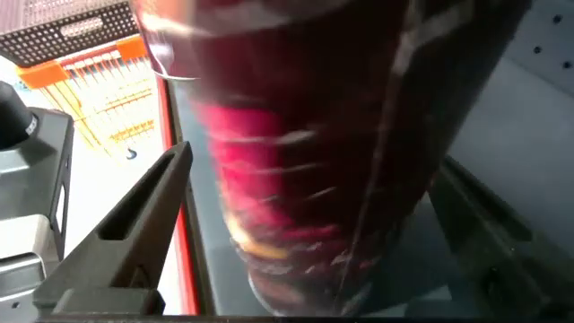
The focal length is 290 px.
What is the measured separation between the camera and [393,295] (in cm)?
16.0

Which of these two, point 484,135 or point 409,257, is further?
point 484,135

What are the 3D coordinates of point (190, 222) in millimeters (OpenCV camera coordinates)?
(-63, 40, 192)

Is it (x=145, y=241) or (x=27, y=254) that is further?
(x=27, y=254)

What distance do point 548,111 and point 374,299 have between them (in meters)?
0.222

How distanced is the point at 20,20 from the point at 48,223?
1.303 feet

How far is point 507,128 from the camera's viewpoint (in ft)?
0.771

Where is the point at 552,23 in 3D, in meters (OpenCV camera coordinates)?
(0.208, -0.108, 0.228)

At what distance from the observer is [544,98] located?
0.806ft

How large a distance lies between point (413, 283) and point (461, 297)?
0.025m

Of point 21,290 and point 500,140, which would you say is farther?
point 21,290

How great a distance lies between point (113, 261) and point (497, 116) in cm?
28.7

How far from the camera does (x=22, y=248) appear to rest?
29.0 centimetres

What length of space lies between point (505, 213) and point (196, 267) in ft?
0.502

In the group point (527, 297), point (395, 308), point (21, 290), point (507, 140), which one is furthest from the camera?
point (21, 290)

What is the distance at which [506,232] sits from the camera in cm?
7.9

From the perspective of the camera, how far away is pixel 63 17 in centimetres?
49.3

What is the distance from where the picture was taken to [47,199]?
0.335m

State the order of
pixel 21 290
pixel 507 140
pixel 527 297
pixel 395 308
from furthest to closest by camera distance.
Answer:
pixel 21 290, pixel 507 140, pixel 395 308, pixel 527 297

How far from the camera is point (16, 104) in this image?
34.8 centimetres

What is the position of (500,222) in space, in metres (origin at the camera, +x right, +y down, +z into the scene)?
(0.060, 0.017, 0.081)

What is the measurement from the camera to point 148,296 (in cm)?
6.2

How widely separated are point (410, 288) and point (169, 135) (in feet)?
0.671
